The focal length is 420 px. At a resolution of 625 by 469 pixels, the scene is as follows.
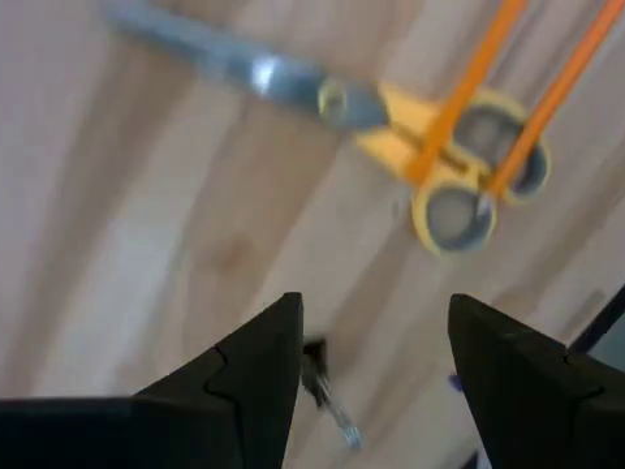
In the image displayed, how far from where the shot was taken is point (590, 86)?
0.612 ft

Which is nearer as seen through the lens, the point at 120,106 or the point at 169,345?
the point at 120,106

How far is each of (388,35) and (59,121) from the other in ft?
0.388

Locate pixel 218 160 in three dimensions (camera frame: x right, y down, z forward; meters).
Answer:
(-0.036, -0.028, 0.163)

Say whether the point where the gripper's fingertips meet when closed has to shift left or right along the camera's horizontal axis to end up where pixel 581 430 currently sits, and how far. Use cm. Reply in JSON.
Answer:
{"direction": "right", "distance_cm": 2.0}

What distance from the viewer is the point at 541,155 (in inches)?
7.59

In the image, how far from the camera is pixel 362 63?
0.518ft

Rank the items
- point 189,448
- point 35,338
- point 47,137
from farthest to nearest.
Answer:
point 35,338, point 47,137, point 189,448

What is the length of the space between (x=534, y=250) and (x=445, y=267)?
0.057 m

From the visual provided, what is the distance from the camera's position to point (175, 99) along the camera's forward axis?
0.149m

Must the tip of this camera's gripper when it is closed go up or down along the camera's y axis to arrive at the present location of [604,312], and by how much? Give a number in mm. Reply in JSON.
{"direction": "down", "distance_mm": 34}

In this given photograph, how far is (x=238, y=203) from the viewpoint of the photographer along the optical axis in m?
0.174

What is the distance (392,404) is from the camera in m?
0.268

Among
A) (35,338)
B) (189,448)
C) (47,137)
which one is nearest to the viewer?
(189,448)

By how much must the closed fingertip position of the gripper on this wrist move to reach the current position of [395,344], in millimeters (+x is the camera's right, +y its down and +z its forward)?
(31, 43, 131)

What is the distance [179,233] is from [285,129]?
60mm

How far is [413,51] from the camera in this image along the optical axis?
0.160m

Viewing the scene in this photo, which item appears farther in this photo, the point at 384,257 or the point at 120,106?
the point at 384,257

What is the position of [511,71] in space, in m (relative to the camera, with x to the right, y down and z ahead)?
(0.084, -0.069, 0.173)

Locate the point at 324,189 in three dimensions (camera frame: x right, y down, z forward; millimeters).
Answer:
(6, -19, 180)

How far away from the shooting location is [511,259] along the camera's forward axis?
0.229 m

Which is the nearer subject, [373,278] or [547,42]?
[547,42]

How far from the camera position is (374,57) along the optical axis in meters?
0.158

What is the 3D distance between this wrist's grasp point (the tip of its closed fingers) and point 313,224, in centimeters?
8.4

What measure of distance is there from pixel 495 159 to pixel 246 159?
113 mm
